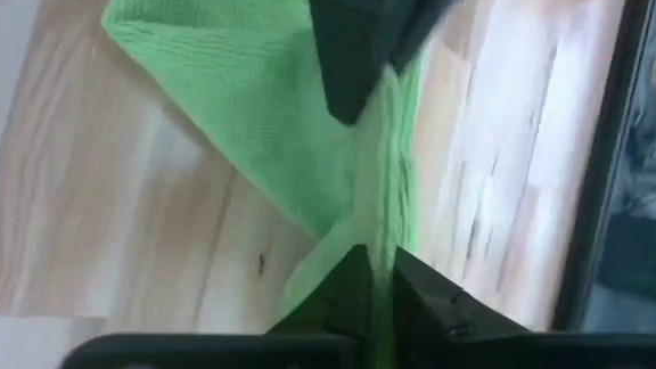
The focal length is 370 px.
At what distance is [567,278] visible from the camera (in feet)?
1.085

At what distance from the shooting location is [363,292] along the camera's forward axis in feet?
0.239

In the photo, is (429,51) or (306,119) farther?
(429,51)

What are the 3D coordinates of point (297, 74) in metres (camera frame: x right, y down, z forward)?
(-0.013, -0.047, 0.158)

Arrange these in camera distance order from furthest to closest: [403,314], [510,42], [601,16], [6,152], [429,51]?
[601,16] → [510,42] → [429,51] → [6,152] → [403,314]

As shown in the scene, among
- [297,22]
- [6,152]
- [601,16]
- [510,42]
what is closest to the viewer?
[6,152]

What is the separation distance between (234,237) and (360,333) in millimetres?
120

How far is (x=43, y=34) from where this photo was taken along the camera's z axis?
12.8 cm

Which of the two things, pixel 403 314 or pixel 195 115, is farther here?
pixel 195 115

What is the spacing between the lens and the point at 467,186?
25.0cm

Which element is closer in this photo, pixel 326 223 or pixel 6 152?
pixel 6 152

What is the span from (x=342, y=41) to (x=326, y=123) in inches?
2.35

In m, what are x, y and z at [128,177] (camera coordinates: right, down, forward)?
(-0.077, -0.003, 0.144)

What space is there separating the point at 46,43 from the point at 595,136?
1.342ft

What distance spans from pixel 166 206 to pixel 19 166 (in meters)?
0.048

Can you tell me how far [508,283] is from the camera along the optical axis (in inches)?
11.32

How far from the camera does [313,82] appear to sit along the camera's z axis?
0.160 meters

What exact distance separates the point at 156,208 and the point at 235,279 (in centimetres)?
4.7

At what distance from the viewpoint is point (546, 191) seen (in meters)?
0.304

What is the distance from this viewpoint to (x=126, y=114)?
0.467 ft

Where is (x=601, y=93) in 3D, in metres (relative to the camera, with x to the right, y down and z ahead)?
(0.261, -0.086, 0.341)

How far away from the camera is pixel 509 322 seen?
60 millimetres

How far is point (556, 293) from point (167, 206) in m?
0.343
